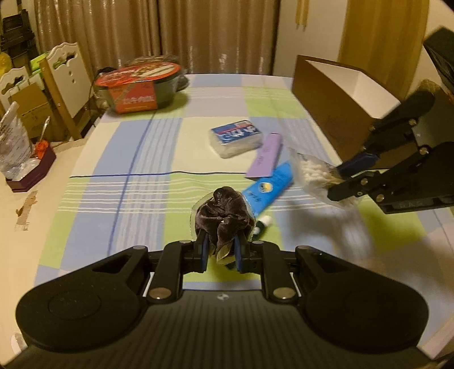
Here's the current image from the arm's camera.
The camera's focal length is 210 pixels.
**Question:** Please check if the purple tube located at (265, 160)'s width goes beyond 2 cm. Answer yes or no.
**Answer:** Yes

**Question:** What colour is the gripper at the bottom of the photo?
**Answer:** Black

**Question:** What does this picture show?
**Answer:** A black gripper reaches over a long table with a few small items on it, while a dark robotic arm is at the right and chairs and wooden panelling are in the background.

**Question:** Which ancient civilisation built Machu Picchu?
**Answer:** Machu Picchu was built by the Inca.

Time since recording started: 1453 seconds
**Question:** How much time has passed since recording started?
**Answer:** 1453 seconds

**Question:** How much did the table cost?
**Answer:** I can't tell the table's price from a photo.

